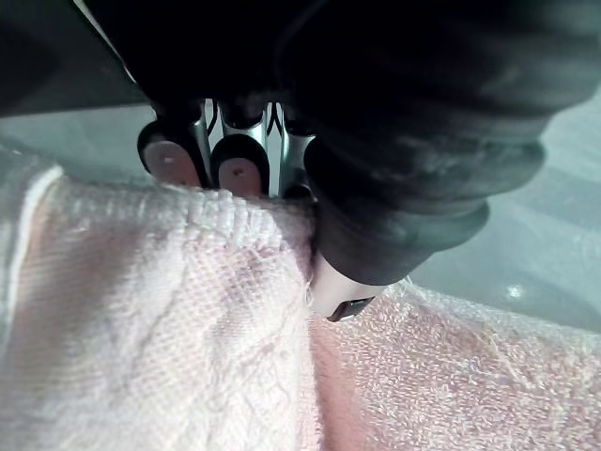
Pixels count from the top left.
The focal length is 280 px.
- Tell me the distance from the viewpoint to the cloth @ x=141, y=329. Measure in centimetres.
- 9.3 cm.
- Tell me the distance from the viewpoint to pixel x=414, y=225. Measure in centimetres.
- 7.4 cm.
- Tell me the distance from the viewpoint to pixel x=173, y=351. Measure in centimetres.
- 9.4 cm.
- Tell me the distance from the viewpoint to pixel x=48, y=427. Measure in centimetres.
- 8.1 cm.
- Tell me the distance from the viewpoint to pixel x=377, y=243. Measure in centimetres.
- 7.8 cm.
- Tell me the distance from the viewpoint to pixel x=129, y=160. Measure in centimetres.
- 16.4 cm.
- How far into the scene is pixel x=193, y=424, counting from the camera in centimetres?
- 9.4 cm.
